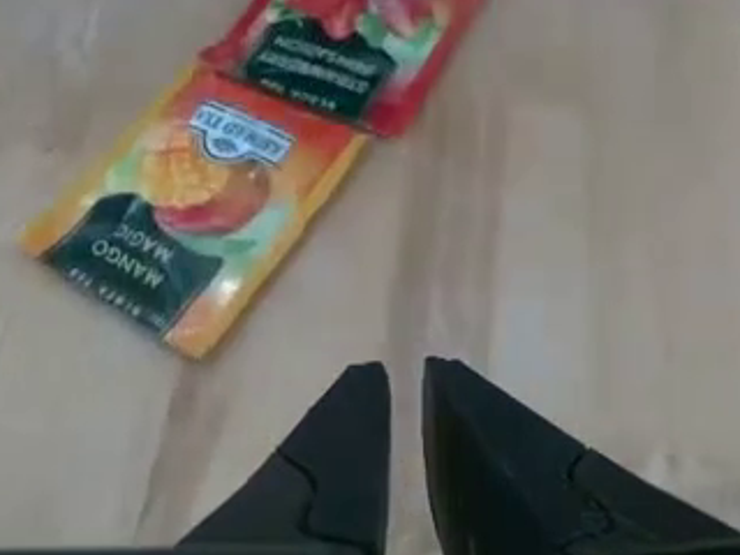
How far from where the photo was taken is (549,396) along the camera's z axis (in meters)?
0.167

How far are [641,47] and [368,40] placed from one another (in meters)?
0.079

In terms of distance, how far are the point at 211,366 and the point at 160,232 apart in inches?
1.58

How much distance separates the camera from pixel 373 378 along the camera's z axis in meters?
0.098

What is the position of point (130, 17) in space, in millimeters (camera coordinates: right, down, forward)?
(-78, -85, 236)

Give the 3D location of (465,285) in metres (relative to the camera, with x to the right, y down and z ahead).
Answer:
(0.023, 0.002, 0.182)

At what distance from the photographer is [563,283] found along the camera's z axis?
0.594 feet

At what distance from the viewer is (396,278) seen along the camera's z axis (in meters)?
0.184

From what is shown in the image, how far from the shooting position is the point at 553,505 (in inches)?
2.59

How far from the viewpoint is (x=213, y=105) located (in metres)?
0.211

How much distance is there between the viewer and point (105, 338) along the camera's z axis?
7.06 inches

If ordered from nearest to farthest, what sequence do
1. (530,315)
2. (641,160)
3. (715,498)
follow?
(715,498) < (530,315) < (641,160)

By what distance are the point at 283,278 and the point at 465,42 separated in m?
0.094

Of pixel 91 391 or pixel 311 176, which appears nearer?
pixel 91 391

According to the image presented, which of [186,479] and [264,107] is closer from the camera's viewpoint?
[186,479]

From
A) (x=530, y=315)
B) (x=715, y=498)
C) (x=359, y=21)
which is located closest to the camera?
(x=715, y=498)

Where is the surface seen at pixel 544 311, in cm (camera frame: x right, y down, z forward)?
(4.0, 0.8, 17.8)

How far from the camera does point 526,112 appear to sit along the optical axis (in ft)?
0.681

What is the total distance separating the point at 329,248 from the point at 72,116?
9.2 centimetres

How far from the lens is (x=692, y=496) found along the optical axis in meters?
0.156

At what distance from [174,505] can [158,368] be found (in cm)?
3.2
